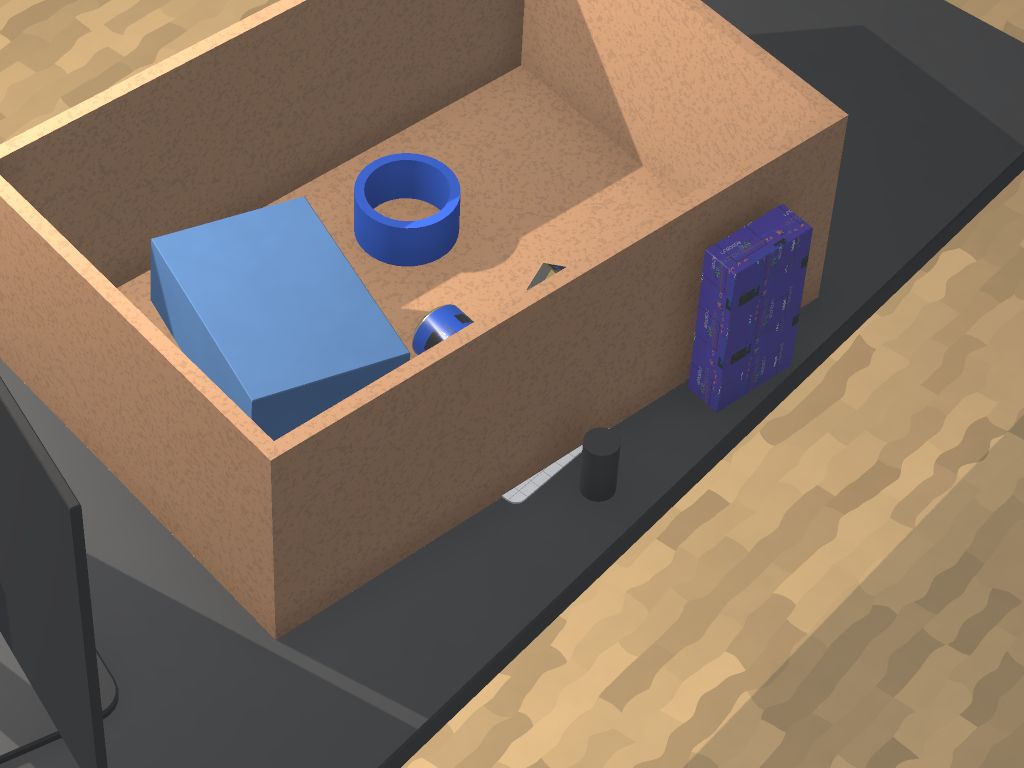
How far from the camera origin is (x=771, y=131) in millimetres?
2639

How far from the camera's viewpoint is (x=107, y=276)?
8.790ft

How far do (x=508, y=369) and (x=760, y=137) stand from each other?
1.188 ft

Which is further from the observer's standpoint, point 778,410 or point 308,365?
point 778,410

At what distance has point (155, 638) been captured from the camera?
2.453m

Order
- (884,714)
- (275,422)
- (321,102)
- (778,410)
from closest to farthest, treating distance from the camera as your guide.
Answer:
(275,422) → (321,102) → (884,714) → (778,410)

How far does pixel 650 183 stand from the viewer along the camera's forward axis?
2.810 metres

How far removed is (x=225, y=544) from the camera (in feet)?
8.013

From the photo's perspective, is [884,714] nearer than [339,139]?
No

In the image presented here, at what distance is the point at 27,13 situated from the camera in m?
4.230

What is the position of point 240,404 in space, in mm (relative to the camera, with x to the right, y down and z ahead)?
(-216, 16, 2472)

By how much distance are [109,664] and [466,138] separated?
0.661 metres

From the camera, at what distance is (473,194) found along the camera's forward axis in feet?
9.160

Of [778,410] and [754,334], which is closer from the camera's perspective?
[754,334]

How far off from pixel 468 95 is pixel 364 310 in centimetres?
41.7

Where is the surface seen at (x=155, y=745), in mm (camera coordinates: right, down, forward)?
(-274, 278, 2385)

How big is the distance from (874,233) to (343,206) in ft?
1.563

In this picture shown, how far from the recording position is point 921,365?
386.4cm

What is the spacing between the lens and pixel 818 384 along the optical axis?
3836 millimetres

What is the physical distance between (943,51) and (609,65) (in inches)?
14.23

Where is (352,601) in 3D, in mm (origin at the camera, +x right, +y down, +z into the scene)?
(-128, 174, 2485)

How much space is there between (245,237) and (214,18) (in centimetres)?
171.9

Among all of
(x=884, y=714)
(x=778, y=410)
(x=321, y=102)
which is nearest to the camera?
(x=321, y=102)
